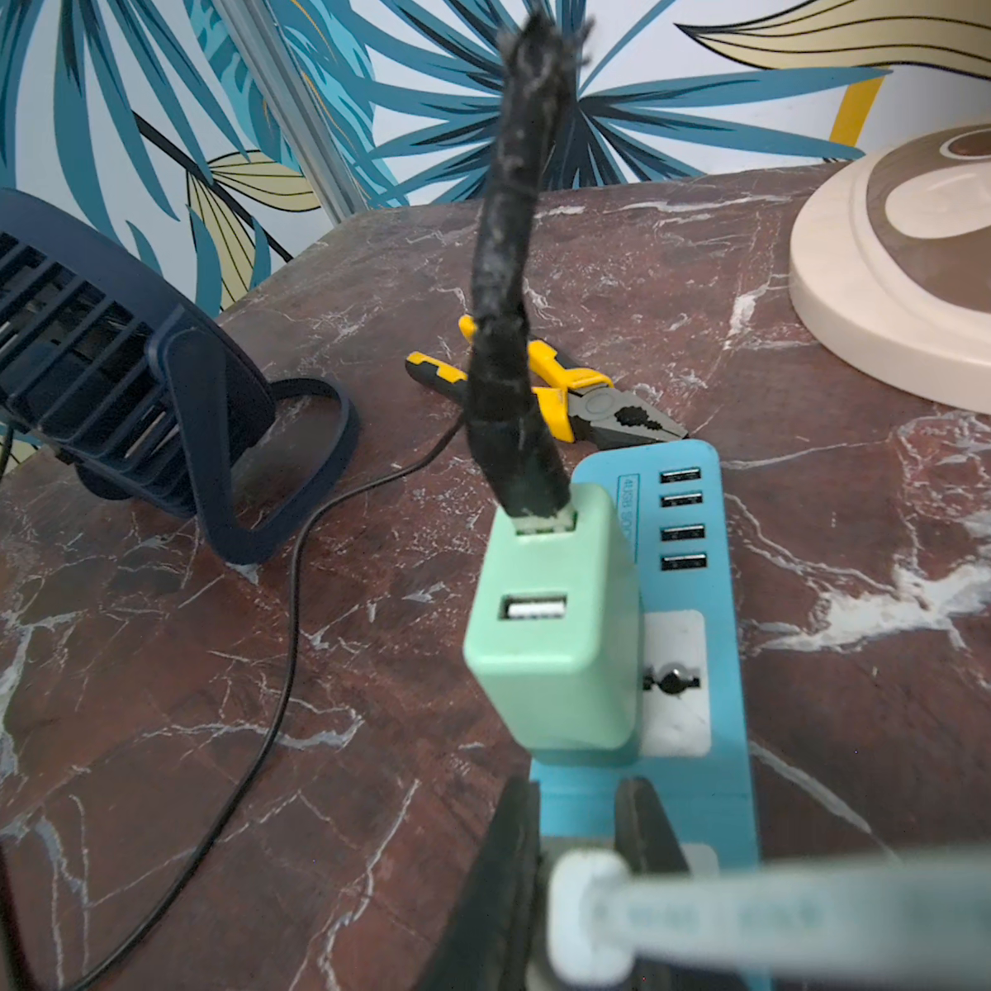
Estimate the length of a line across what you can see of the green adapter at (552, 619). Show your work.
Actual size ≈ 4.5 cm
Edge pixels: (552, 519), (552, 750)
Size in pixels = 750 − 519 = 231 px
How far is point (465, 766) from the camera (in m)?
0.165
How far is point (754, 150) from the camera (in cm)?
40.8
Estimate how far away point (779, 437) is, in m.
0.217
